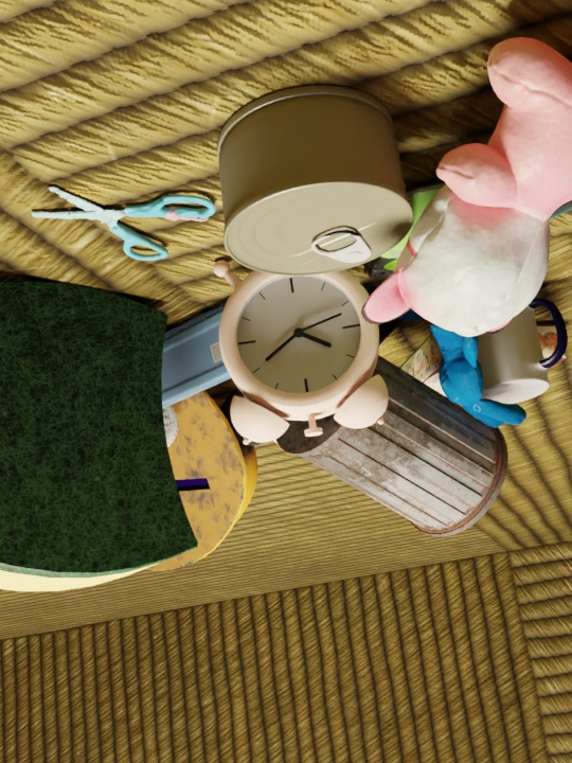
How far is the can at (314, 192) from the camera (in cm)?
66.2
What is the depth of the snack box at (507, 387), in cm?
110.8
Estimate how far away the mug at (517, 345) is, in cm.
97.7
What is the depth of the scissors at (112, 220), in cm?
74.6
